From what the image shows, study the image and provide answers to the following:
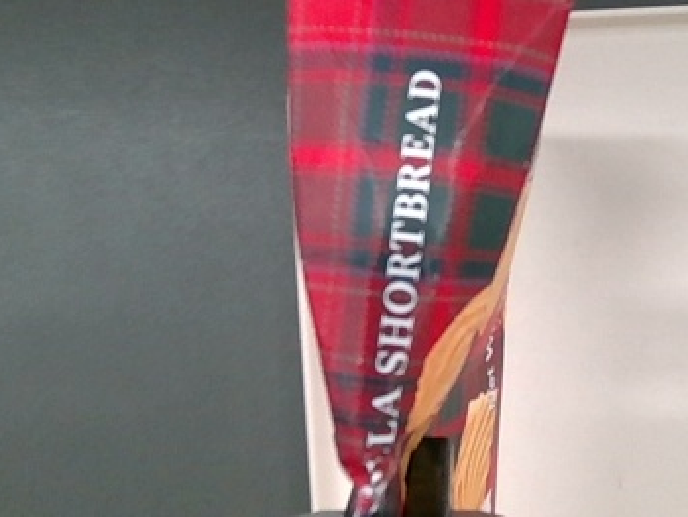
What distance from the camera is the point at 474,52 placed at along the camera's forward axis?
4.01 inches

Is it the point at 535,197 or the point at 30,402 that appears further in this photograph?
the point at 30,402

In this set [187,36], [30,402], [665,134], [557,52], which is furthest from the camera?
[30,402]

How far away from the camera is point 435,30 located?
0.102 metres

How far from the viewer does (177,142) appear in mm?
348

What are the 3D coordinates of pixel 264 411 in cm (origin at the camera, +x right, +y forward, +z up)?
(-3.4, 35.1, -6.8)

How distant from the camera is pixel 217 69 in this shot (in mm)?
343

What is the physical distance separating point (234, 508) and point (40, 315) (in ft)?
0.401

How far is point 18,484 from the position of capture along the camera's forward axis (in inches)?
14.61

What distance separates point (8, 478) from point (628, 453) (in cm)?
27.8

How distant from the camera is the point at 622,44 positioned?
31.2 centimetres

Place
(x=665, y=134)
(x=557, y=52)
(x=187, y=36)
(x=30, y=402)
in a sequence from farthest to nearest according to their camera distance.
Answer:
1. (x=30, y=402)
2. (x=187, y=36)
3. (x=665, y=134)
4. (x=557, y=52)

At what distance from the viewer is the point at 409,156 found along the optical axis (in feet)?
0.342

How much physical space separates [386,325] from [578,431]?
9.88 inches

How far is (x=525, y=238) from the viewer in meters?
0.325

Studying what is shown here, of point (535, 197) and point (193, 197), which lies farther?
point (193, 197)

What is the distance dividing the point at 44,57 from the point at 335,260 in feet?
0.957

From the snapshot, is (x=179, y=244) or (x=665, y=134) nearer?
(x=665, y=134)

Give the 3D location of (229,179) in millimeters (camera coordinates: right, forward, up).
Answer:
(-49, 346, 35)

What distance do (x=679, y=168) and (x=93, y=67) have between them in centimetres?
26.1

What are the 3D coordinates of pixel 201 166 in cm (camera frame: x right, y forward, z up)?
(-6.1, 34.7, 4.1)

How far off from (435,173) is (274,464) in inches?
10.74

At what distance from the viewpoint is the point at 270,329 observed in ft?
1.142
